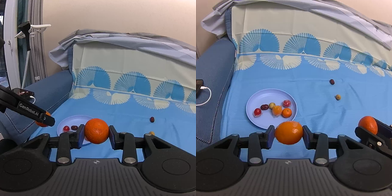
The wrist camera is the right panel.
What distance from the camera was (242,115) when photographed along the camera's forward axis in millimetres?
399

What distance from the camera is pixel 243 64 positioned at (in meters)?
0.635

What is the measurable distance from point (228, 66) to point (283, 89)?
317 mm

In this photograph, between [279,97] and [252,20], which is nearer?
[279,97]

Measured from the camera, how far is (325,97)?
53.3 cm

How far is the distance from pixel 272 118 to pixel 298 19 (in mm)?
622

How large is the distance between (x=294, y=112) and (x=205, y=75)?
0.381m

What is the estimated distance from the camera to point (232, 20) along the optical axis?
503 mm

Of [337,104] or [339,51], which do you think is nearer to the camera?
[337,104]

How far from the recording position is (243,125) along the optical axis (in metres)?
0.372

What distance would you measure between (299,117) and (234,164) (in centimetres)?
39.0

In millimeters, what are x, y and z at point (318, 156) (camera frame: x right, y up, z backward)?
(16, -38, -64)

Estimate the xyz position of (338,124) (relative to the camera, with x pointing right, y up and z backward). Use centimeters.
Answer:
(18.3, -10.9, -42.9)

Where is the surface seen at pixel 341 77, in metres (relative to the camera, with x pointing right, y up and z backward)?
(0.309, 0.135, -0.672)

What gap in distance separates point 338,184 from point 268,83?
1.788ft

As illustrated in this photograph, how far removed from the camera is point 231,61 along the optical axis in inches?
21.47

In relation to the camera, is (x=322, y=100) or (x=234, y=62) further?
(x=234, y=62)

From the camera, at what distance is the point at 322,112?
46.3 centimetres

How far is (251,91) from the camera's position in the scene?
497 millimetres

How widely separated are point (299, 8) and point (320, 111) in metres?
0.635

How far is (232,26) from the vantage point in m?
0.527

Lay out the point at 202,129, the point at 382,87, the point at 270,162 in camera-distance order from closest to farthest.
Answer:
the point at 270,162 → the point at 202,129 → the point at 382,87

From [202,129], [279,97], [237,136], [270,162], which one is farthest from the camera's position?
[279,97]
